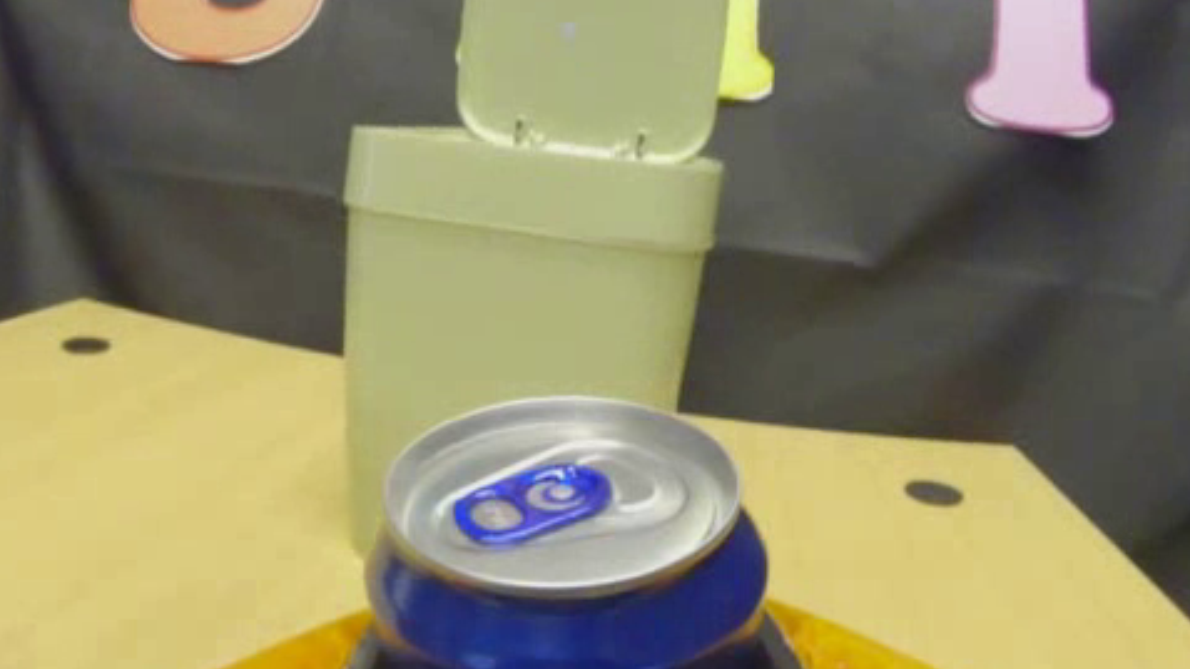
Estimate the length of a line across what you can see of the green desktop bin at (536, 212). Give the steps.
Actual size ≈ 18.6 cm
Opposite edges: (350, 226), (711, 241)
Size in pixels = √((711 − 350)² + (241 − 226)²) = 361 px
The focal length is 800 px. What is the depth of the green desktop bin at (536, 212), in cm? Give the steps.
Distance from the camera = focal length × actual size / size in pixels = 800 × 18.6 / 361 = 41.2 cm
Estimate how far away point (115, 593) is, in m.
0.372
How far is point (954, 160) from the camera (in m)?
0.755
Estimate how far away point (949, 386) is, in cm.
79.4
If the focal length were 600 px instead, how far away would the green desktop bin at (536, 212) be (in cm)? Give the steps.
Distance from the camera = focal length × actual size / size in pixels = 600 × 18.6 / 361 = 30.9 cm
